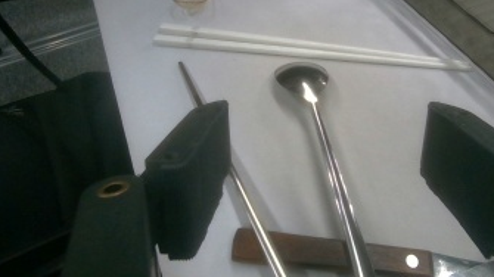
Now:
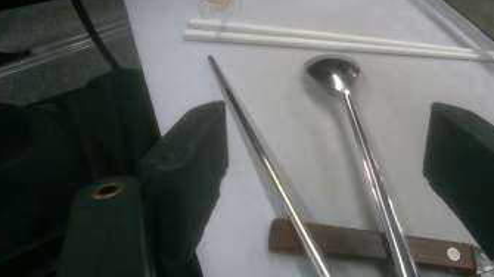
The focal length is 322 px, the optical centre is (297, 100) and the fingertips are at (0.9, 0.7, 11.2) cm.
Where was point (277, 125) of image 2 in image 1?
[245, 134]
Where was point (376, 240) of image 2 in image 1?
[338, 249]
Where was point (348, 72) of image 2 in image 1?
[318, 81]
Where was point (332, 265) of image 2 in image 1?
[294, 274]
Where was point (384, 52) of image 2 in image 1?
[354, 60]
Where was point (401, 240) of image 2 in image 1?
[363, 248]
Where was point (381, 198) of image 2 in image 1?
[343, 206]
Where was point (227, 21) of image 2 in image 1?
[199, 27]
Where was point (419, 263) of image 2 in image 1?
[378, 270]
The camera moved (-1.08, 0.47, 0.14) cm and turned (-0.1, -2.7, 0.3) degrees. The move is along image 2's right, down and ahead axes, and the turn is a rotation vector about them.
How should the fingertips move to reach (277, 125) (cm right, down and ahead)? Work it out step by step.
In image 1: (245, 134)
Lens distortion: small, but there's too little parallax to triangulate reliably
Depth by eye ≈ 20.8 cm
Right of the camera = (x - centre x) × depth / focal length = (277 - 297) × 20.8 / 322 = -1.3 cm
Down from the camera = (y - centre y) × depth / focal length = (125 - 100) × 20.8 / 322 = 1.6 cm
Offset = (right, down, depth) - fingertips = (-1.3, 1.6, 20.8) - (0.9, 0.7, 11.2) = (-2.2, 0.9, 9.6) cm
Would the fingertips close on that exact spot? no
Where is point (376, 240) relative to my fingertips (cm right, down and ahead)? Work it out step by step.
In image 1: (338, 249)
Lens distortion: small
Corrected for the turn = (338, 249) rotated by (0.1, 2.7, -0.3) degrees = (354, 249)
Disparity in x = 354 - 376 = -22 px
Pixels from centre = 354 - 297 = 57 px
Depth = (focal length × move right - pixels from centre × move ahead) / disparity = (322 × (-1.08) - 57 × 0.14) / (-22) = (-347.76 - 7.98) / (-22) = -355.74 / (-22) = 16.2 cm
Right of the camera = (x - centre x) × depth / focal length = (376 - 297) × 16.2 / 322 = 4.0 cm
Down from the camera = (y - centre y) × depth / focal length = (240 - 100) × 16.2 / 322 = 7.0 cm
Offset = (right, down, depth) - fingertips = (4.0, 7.0, 16.2) - (0.9, 0.7, 11.2) = (3.1, 6.3, 5.0) cm
Would the fingertips close on that exact spot? no
